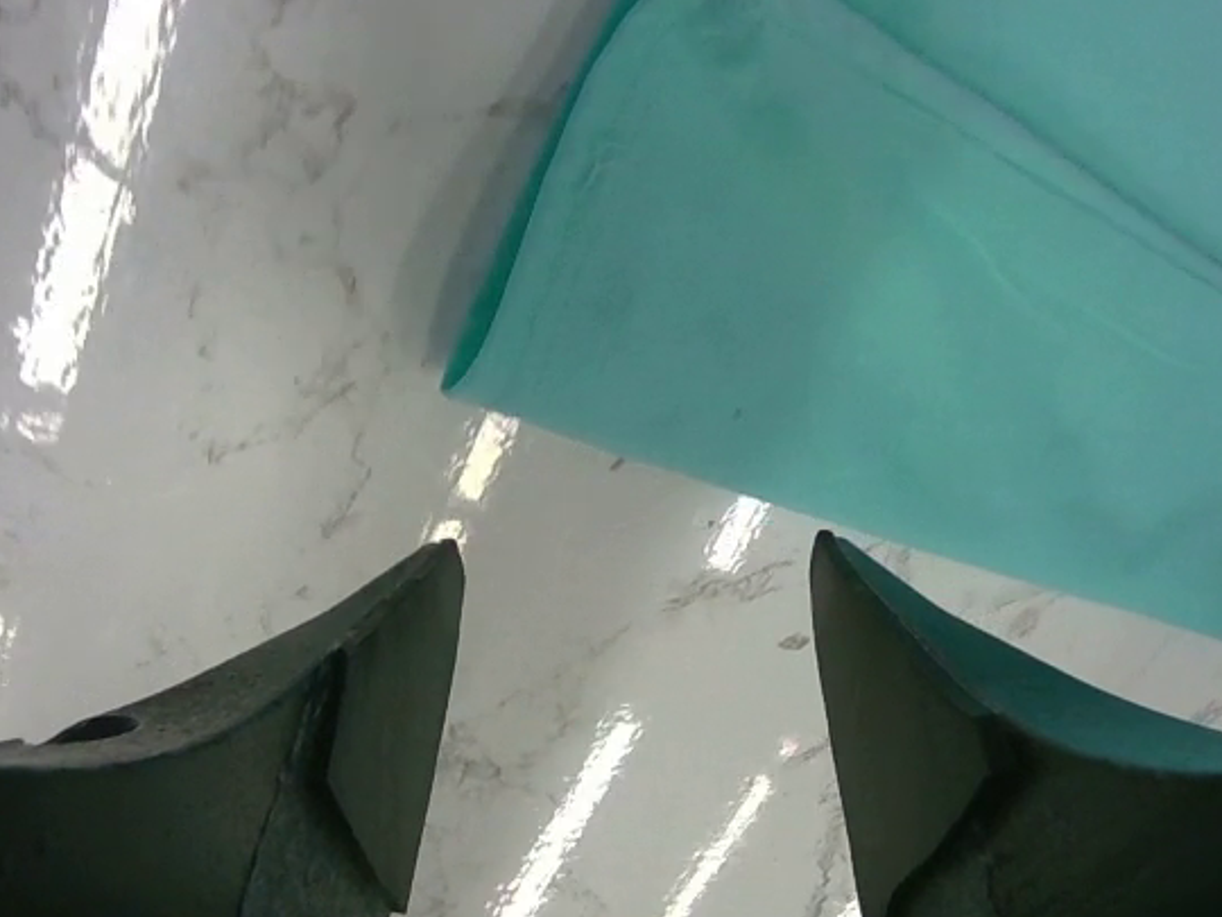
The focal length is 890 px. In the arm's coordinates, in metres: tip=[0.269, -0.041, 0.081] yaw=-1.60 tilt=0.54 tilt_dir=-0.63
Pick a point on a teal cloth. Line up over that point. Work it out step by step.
Teal cloth: at (933, 223)
Where the gripper would land: (540, 410)
Error right in the picture ≈ 0.103 m
Error up in the picture ≈ 0.036 m
Picture right, in the arm's axes = (cos(yaw), sin(yaw)) = (cos(-1.60), sin(-1.60)) = (-0.029, -1.000)
Picture up, in the arm's axes = (-sin(yaw), cos(yaw)) = (1.000, -0.029)
Move = error right × picture right + error up × picture up = 0.103 × (-0.029, -1.000) + 0.036 × (1.000, -0.029) = (0.033, -0.104) m
Goal = tip + move = (0.269, -0.041) + (0.033, -0.104) = (0.302, -0.145) m
Distance to move = √(0.033² + (-0.104)²) = 0.109 m
Lined up before the move (within 0.02 m)? 0.109 ≥ 0.02, so no
